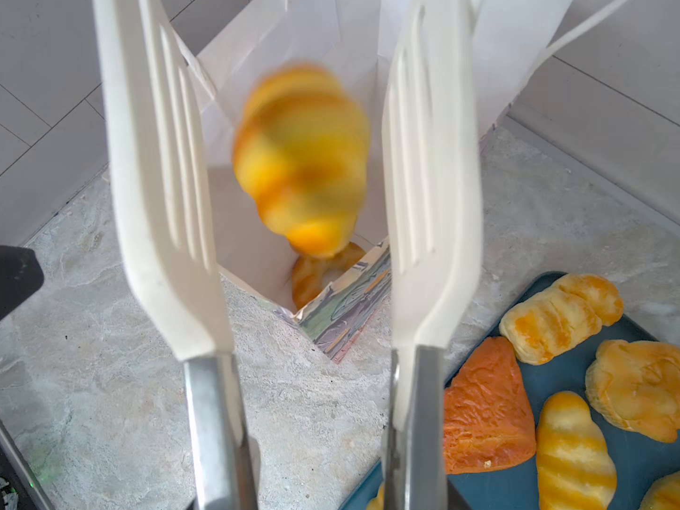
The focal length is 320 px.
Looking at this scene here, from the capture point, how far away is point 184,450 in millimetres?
338

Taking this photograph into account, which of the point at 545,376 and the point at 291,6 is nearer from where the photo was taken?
the point at 291,6

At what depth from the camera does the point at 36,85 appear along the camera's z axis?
0.400 metres

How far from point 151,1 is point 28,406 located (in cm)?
51.5

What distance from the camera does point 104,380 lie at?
0.367 m

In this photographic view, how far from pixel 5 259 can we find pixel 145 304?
0.328 ft

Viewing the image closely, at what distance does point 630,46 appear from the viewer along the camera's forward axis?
0.354m

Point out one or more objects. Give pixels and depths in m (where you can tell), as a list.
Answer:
- open bag [340, 318]
- darker triangle [487, 411]: 0.299 m

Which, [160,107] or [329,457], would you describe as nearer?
[160,107]

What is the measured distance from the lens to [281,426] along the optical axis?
0.344 m

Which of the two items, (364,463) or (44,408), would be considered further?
(44,408)

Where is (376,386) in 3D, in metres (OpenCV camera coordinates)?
(0.040, 0.143, 0.355)

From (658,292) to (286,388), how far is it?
43.6 centimetres

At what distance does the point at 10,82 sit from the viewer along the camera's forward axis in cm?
37.8

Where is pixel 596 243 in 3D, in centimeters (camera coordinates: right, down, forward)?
(30.4, -1.0, 40.0)

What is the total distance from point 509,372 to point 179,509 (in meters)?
0.380

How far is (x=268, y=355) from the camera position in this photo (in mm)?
370

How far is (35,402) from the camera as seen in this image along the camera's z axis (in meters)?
0.361
